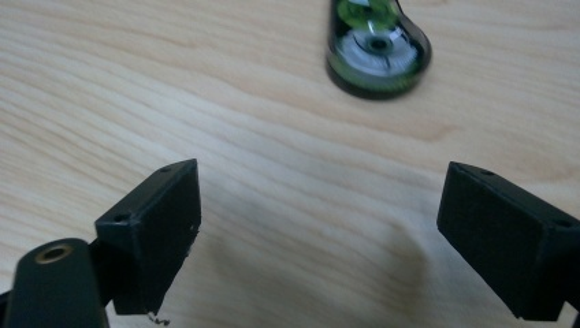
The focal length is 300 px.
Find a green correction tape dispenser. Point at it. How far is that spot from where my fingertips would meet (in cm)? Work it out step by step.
Where the fingertips would meet: at (313, 181), depth: about 11.2 cm
Green correction tape dispenser: at (379, 45), depth: about 13.7 cm
Forward = object depth - fingertip depth = 13.7 - 11.2 = 2.5 cm
Right of the fingertips: about 3.3 cm
Down from the fingertips: about -6.1 cm
Total distance = sqrt(forward^2 + right^2 + down^2) = sqrt(2.5^2 + 3.3^2 + (-6.1)^2) = 7.4 cm
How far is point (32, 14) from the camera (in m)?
0.167
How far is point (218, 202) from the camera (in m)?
0.115
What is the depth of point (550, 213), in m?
0.063
